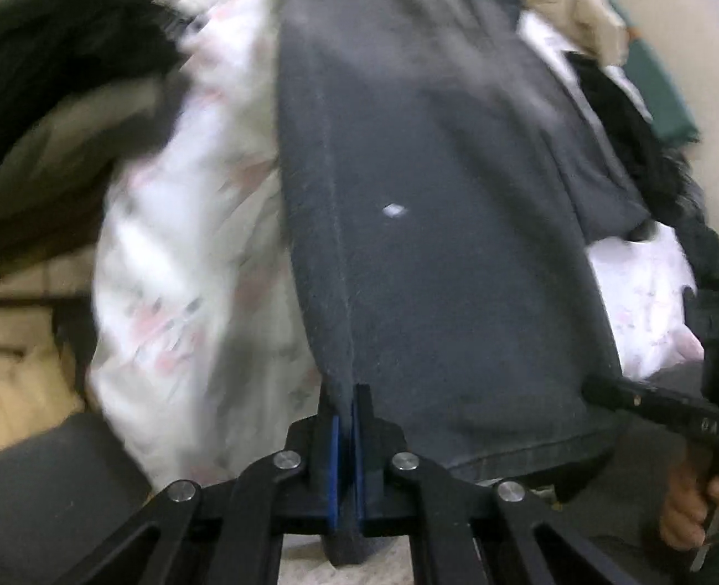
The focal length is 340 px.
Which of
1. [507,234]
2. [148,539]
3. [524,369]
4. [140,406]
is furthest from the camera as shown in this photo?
[507,234]

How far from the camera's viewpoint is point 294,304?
0.212m

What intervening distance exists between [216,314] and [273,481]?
5.23 inches

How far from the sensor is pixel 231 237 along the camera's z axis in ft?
0.650

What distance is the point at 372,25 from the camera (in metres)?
0.302

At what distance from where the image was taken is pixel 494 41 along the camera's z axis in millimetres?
408

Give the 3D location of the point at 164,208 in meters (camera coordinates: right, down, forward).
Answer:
(-0.118, -0.053, 0.180)

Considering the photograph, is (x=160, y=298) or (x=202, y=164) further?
(x=202, y=164)

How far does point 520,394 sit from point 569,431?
42 millimetres

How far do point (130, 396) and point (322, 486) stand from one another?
0.151m

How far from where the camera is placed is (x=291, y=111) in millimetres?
168

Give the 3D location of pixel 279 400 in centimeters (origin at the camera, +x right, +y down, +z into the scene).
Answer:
(-4.7, 6.4, 19.1)

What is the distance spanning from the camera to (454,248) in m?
0.204

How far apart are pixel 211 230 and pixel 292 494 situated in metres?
0.168

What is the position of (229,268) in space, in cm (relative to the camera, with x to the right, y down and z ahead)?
(-7.7, -1.5, 19.3)

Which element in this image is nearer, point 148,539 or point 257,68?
point 148,539

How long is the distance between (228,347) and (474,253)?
0.521 feet

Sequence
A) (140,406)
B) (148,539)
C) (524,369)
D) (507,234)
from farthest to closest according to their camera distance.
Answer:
(507,234) → (524,369) → (140,406) → (148,539)

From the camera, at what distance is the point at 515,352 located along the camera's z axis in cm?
19.1

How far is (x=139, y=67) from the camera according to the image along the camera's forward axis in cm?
13.7

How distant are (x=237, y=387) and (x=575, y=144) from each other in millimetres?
536

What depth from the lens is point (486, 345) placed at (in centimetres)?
18.8

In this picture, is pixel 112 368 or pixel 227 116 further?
pixel 227 116
